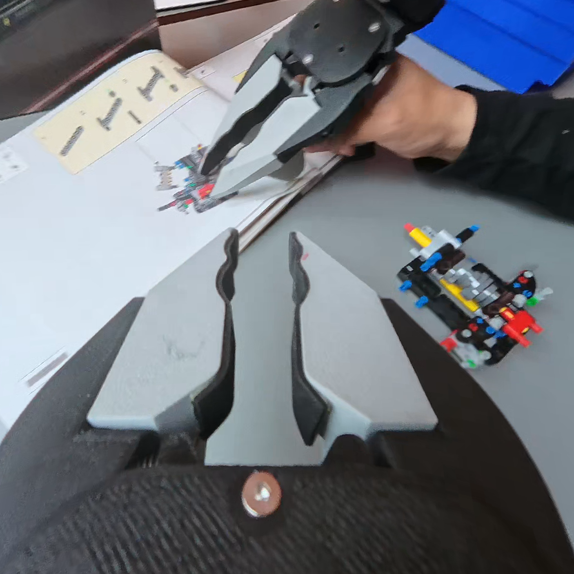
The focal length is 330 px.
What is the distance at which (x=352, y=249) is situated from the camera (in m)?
0.270

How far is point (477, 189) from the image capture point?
0.328 metres

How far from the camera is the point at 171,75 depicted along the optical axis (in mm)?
283

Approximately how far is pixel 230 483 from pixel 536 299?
0.911ft

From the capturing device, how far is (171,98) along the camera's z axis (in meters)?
0.281

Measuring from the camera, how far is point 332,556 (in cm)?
4.7

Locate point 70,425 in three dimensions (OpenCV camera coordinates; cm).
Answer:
(-4.2, 2.6, 6.2)

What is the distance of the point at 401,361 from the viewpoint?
7.9 centimetres

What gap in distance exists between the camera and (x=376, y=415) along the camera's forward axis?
0.068 meters

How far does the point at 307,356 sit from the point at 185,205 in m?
0.208

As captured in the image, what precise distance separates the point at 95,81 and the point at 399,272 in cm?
31.2

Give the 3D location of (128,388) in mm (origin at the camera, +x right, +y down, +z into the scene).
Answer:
(-34, 21, 69)

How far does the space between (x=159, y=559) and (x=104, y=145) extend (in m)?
0.301

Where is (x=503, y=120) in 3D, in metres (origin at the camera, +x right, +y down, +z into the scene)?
(0.162, -0.128, 0.251)

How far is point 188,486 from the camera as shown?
52mm

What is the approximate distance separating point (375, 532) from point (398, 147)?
25.6 cm

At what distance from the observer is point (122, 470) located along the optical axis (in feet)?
0.186
